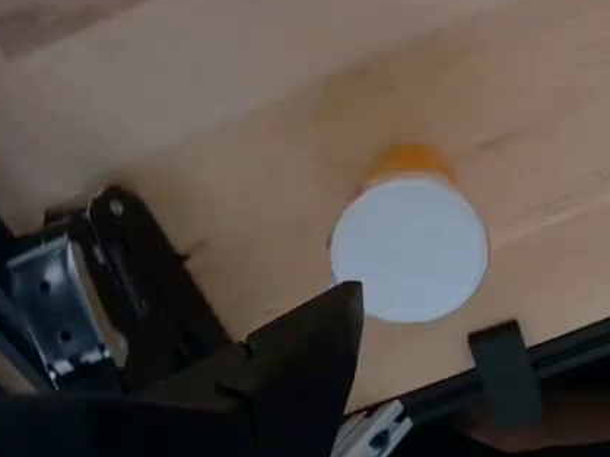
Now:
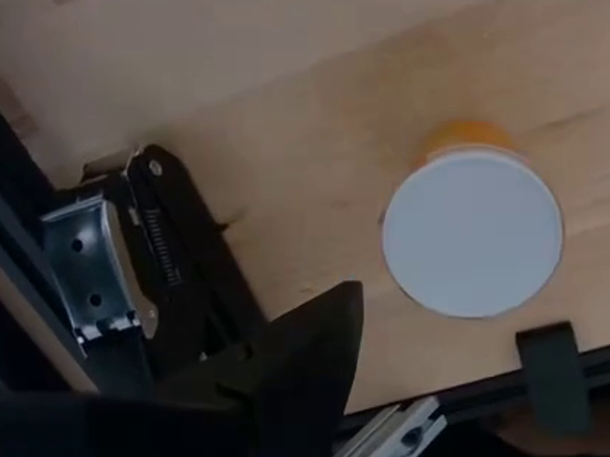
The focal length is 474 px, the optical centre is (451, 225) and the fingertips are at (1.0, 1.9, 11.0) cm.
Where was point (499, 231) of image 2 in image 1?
[429, 247]
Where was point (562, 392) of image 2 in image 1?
[515, 386]
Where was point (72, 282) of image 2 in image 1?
[41, 321]
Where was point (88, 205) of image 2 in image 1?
[53, 247]
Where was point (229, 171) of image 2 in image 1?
[188, 206]
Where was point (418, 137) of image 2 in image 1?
[360, 164]
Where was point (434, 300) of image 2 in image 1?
[381, 310]
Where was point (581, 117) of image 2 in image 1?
[507, 136]
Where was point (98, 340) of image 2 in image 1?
[70, 374]
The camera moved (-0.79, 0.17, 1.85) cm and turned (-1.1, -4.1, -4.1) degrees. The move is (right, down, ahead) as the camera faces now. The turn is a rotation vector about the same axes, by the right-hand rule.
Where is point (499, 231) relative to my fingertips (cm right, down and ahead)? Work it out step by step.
In image 1: (429, 247)
Lens distortion: small
Without the rotation = (429, 247) rotated by (1.1, 4.1, 4.1) degrees = (462, 237)
Parallax in x = 462 - 499 = -37 px
Pixels from centre = 462 - 451 = 11 px
Depth = (focal length * move right - pixels from centre * move ahead) / parallax = (474 * (-0.79) - 11 * 1.85) / (-37) = (-374.46 - 20.35) / (-37) = -394.81 / (-37) = 10.7 cm
Right of the camera = (x - centre x) * depth / focal length = (499 - 451) * 10.7 / 474 = 1.1 cm
Down from the camera = (y - centre y) * depth / focal length = (231 - 225) * 10.7 / 474 = 0.1 cm
Offset = (right, down, depth) - fingertips = (1.1, 0.1, 10.7) - (1.0, 1.9, 11.0) = (0.1, -1.8, -0.3) cm
Is that point where the fingertips would close? maybe
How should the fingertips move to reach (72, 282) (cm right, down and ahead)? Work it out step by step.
In image 1: (41, 321)
Lens distortion: small
Without the rotation = (41, 321) rotated by (1.1, 4.1, 4.1) degrees = (93, 280)
Parallax in x = 93 - 72 = 21 px
Pixels from centre = 93 - 451 = -358 px
Depth = (focal length * move right - pixels from centre * move ahead) / parallax = (474 * (-0.79) - (-358) * 1.85) / 21 = (-374.46 - (-662.3)) / 21 = 287.84 / 21 = 13.7 cm
Right of the camera ≈ -11.1 cm
Down from the camera ≈ 1.7 cm
Offset = (right, down, depth) - fingertips = (-11.1, 1.7, 13.7) - (1.0, 1.9, 11.0) = (-12.1, -0.2, 2.7) cm
Is that point where the fingertips would close? no
